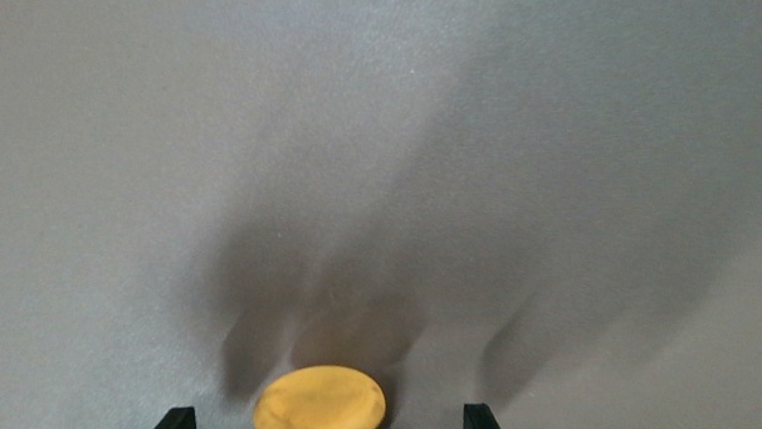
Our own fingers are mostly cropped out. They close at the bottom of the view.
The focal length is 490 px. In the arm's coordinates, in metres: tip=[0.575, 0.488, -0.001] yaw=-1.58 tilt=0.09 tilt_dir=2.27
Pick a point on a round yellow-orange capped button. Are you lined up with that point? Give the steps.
Round yellow-orange capped button: at (320, 414)
Where the gripper would land: (330, 416)
Offset right in the image ≈ 0.001 m
Offset up in the image ≈ 0.016 m
Image right, in the arm's axes = (cos(yaw), sin(yaw)) = (cos(-1.58), sin(-1.58)) = (-0.009, -1.000)
Image up, in the arm's axes = (-sin(yaw), cos(yaw)) = (1.000, -0.009)
Move = offset right × image right + offset up × image up = 0.001 × (-0.009, -1.000) + 0.016 × (1.000, -0.009) = (0.016, -0.001) m
New position = tip + move = (0.575, 0.488) + (0.016, -0.001) = (0.591, 0.487) m
Length of the move = √(0.016² + (-0.001)²) = 0.016 m
Lined up (within 0.02 m)? 0.016 < 0.02, so yes
